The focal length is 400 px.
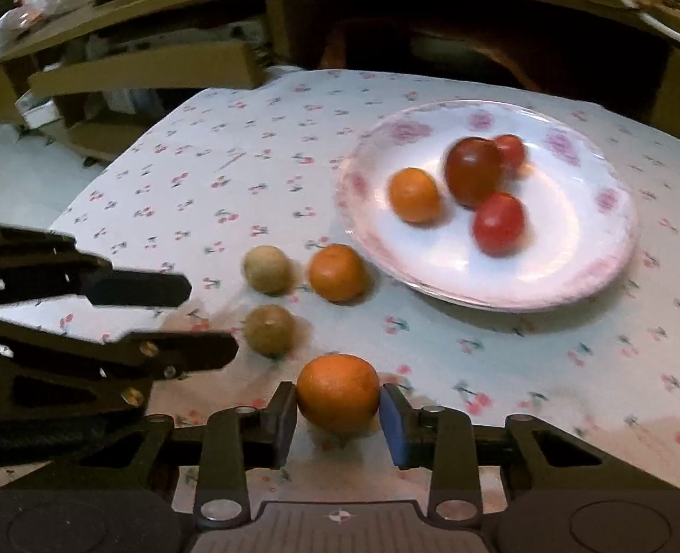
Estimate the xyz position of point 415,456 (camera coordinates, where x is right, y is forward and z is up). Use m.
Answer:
(0.019, 0.092, -0.045)

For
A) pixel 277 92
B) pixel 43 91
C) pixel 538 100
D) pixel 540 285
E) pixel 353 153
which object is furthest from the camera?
pixel 43 91

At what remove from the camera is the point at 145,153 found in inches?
13.81

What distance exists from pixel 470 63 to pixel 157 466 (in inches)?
17.71

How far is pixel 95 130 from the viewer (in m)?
0.734

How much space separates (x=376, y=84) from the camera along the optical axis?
0.367 meters

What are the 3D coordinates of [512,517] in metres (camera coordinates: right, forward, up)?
(0.027, 0.050, -0.037)

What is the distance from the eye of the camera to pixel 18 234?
0.453 ft

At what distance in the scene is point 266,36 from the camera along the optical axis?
403 millimetres

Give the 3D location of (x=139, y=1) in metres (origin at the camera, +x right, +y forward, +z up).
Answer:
(-0.246, 0.361, 0.342)

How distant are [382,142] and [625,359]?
0.669 ft

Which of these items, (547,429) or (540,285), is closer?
(547,429)

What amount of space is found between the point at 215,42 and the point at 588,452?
19.08 inches

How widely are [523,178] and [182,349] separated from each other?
0.758 feet

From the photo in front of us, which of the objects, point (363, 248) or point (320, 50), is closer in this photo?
point (363, 248)

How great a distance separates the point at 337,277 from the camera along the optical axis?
0.206 meters

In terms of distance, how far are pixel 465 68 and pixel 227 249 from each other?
0.327m

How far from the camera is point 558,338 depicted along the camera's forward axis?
0.604 feet

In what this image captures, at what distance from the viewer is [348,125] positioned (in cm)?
32.6

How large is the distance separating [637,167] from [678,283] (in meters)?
0.116

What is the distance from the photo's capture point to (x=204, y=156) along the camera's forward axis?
329mm

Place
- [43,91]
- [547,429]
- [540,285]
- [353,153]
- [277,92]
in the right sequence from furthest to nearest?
[43,91] > [277,92] > [353,153] > [540,285] > [547,429]

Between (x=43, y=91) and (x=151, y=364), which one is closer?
(x=151, y=364)
